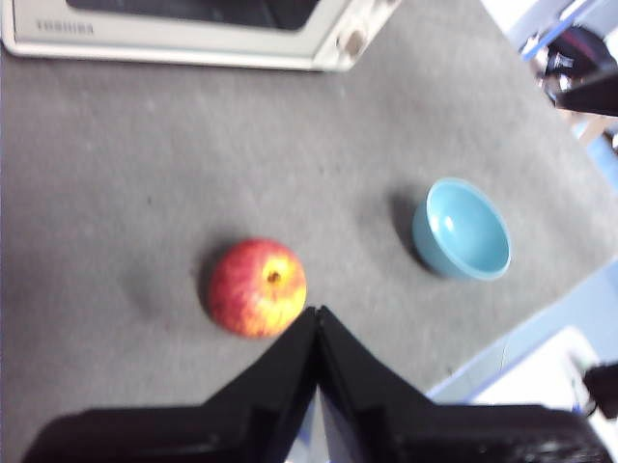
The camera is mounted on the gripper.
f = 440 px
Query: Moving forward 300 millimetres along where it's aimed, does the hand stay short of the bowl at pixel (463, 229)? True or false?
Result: true
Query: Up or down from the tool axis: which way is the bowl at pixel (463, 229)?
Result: down
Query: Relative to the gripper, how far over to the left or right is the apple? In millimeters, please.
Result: 48 millimetres to the left
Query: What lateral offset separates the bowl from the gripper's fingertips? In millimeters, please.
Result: 178 millimetres to the right
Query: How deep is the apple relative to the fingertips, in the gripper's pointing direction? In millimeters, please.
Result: about 199 millimetres
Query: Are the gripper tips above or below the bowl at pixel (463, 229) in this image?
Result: below
